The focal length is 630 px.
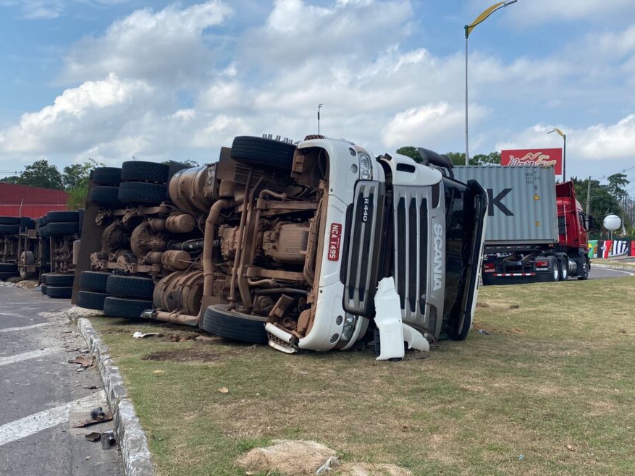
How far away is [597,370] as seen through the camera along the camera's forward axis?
19.6 feet

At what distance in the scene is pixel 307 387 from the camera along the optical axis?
5269mm

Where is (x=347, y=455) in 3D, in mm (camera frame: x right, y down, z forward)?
(173, 1265, 3656)

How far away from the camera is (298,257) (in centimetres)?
668

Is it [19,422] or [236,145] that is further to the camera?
[236,145]

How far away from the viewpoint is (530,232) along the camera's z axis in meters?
20.0

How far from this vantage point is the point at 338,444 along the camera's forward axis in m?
3.85

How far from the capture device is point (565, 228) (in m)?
21.7

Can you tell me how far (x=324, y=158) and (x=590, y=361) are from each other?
11.6 ft

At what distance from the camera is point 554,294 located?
47.9 ft

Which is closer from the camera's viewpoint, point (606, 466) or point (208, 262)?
point (606, 466)

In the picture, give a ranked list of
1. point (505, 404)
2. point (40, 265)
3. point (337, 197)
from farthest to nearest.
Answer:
point (40, 265) → point (337, 197) → point (505, 404)

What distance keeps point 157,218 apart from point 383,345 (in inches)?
209

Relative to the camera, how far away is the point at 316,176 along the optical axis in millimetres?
7142

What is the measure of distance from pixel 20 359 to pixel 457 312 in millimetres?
5220

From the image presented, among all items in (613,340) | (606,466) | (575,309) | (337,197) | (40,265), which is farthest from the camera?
(40,265)

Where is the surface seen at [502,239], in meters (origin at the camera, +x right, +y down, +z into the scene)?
(5.95, 0.03, 19.93)

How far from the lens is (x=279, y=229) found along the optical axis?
7.00m

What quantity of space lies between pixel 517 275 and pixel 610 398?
51.7 ft

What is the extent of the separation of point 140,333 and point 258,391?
147 inches

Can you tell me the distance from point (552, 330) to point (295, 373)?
4.73 metres

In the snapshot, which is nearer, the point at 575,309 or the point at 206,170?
the point at 206,170

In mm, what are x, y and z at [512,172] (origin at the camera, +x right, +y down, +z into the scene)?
(6243, -2101, 19899)
